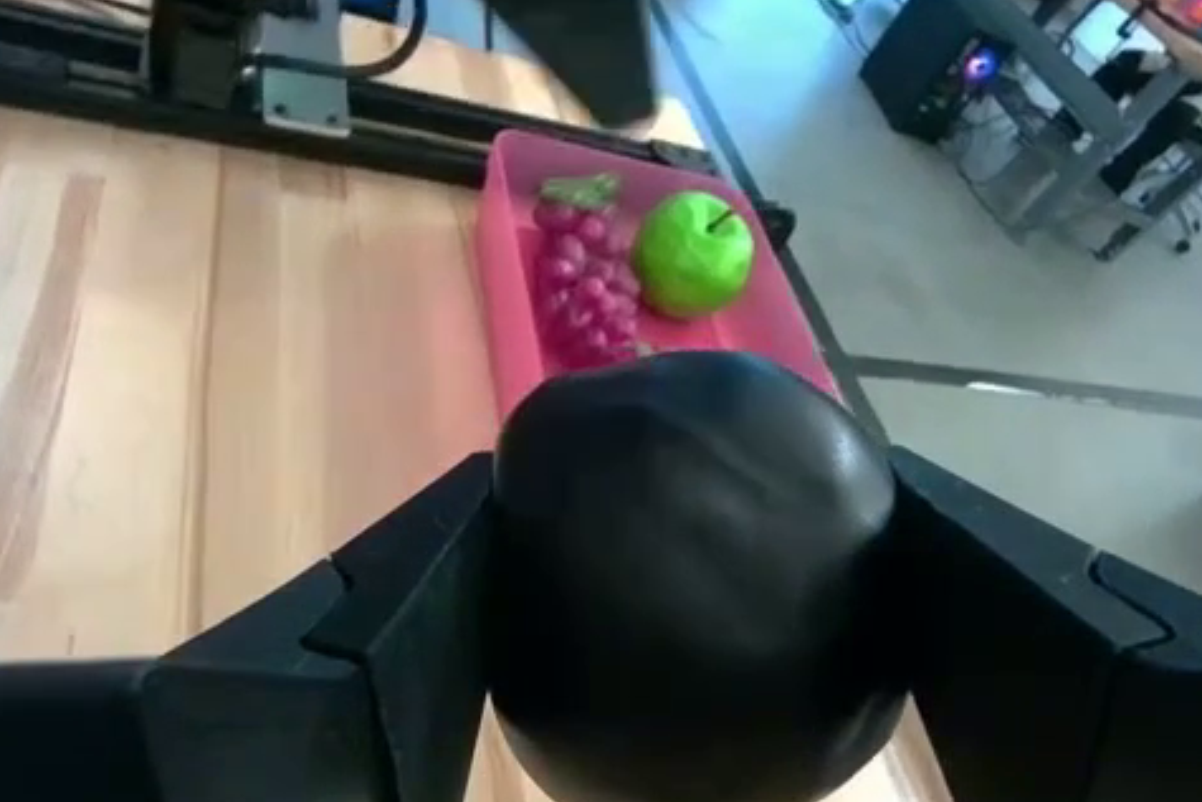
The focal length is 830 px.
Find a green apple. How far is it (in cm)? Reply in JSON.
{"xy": [694, 239], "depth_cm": 51.9}
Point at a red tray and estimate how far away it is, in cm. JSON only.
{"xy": [757, 325], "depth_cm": 54.3}
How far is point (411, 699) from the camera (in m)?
0.067
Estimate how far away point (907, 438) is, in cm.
204.0
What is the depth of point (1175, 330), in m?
3.201
